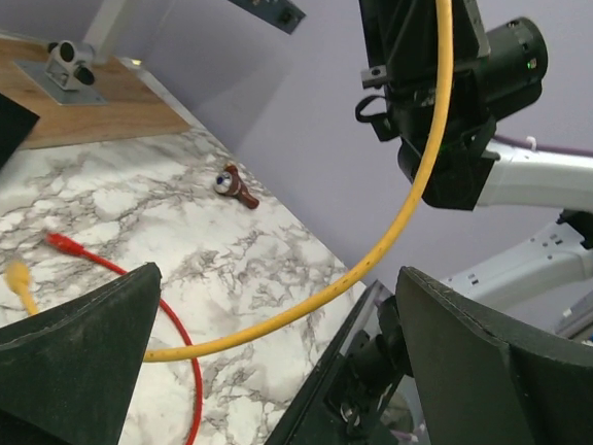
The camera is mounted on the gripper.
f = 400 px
distance from camera to point (232, 400) = 0.409 m.
less depth (point (581, 202) vs point (338, 275)) = Point (581, 202).
nearer of point (442, 3) and point (310, 47) = Point (442, 3).
distance point (586, 221) to point (469, 150) = 0.214 m.
nearer of point (586, 221) and point (469, 150) = Point (469, 150).
Euclidean point (310, 47)–point (442, 3) = 0.666 m.
